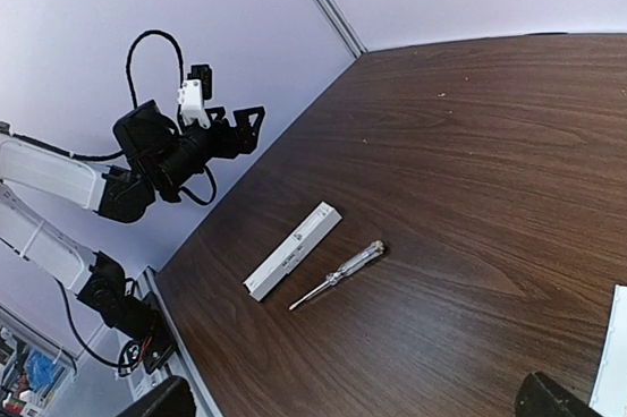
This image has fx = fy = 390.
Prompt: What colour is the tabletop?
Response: The tabletop is dark brown with a wood-grain look.

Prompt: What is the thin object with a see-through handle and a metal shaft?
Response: It is a screwdriver, which looks like the voltage-tester kind.

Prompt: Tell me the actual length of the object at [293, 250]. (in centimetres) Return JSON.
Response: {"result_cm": 15.0}

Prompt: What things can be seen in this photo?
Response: A black and white robot arm, a long narrow white box, a screwdriver with a clear handle, and part of a white flat object are in view on or beside a wooden-looking table.

